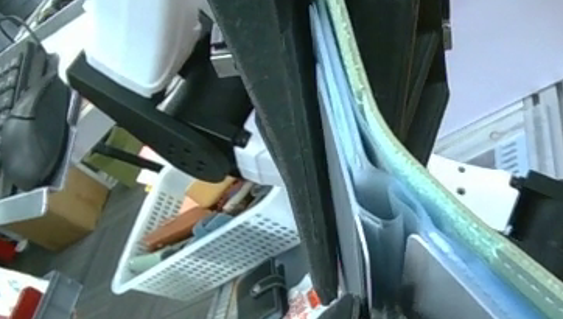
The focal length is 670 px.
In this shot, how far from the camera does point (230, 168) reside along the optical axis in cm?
49.1

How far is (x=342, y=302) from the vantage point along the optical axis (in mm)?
134

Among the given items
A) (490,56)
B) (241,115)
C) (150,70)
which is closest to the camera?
(150,70)

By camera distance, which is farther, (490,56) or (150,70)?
(490,56)

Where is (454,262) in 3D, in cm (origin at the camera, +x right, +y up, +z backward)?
(2.8, -1.7, -10.5)

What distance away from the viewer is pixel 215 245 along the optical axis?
0.864 metres

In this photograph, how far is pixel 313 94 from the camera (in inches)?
6.78

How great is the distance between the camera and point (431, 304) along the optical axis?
0.376 ft

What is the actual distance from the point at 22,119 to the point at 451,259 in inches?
20.03

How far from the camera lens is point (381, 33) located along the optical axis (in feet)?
0.542

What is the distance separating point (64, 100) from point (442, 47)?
1.382 feet

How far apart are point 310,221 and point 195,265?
74.4 cm

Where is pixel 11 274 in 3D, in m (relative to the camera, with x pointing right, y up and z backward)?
(-1.348, -0.597, -3.633)

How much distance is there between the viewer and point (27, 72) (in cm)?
63.5

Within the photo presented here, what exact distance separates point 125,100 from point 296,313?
40.1 centimetres

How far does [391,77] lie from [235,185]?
81.2 cm

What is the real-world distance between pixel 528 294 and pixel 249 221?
73.9 cm

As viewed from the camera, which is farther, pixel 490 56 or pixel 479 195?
pixel 490 56

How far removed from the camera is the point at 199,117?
474 mm

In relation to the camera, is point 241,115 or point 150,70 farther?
point 241,115

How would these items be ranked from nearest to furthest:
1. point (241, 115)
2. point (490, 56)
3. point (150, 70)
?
point (150, 70), point (241, 115), point (490, 56)

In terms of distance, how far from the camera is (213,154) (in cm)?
47.8

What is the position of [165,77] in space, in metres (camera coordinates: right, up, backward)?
(-0.070, 0.050, -0.444)
